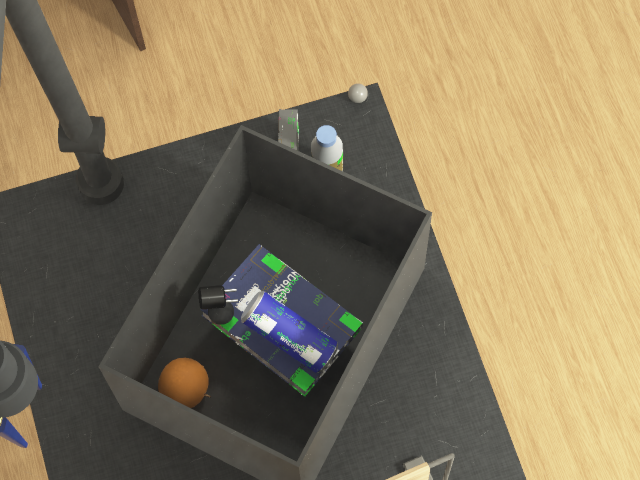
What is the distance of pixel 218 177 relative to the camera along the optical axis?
201.0 cm

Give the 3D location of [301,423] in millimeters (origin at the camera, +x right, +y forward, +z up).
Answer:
(-27, 2080, -268)

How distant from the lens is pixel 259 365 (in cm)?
211.4

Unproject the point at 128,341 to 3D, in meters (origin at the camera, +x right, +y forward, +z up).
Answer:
(-0.262, 1.949, -0.139)

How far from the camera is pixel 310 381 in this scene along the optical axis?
2.00 metres

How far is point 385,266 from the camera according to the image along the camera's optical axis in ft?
7.12

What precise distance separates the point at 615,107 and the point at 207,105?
2.981ft

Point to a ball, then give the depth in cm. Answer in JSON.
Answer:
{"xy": [221, 314], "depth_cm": 199.9}

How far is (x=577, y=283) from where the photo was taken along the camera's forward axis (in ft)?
9.88

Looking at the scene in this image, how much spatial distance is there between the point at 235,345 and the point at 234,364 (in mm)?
30

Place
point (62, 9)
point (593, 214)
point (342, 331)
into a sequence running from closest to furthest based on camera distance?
point (342, 331)
point (593, 214)
point (62, 9)

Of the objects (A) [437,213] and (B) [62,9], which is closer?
(A) [437,213]

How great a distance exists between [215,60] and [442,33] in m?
0.52

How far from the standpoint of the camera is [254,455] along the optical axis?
1910 mm

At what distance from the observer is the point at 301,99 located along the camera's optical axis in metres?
3.19

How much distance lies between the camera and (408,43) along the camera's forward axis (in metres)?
3.23

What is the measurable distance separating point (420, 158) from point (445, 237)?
7.62 inches

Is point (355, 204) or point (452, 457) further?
point (355, 204)
